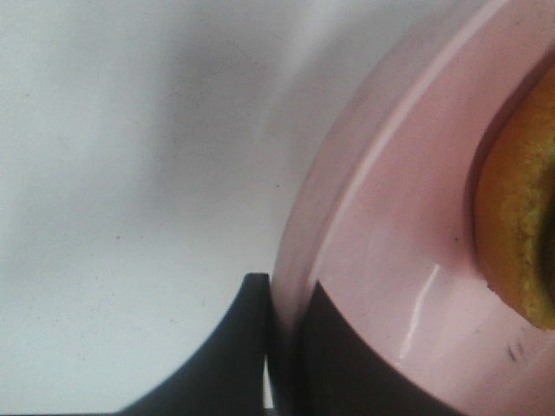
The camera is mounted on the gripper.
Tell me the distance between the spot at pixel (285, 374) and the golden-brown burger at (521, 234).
approx 73 millimetres
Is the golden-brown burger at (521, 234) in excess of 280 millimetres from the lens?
no
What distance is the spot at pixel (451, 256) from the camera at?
Looks like 130 millimetres.
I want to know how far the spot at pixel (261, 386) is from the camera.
It's 70 millimetres away.
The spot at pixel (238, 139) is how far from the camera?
Its depth is about 184 millimetres.
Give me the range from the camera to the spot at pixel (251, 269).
Around 206 millimetres.
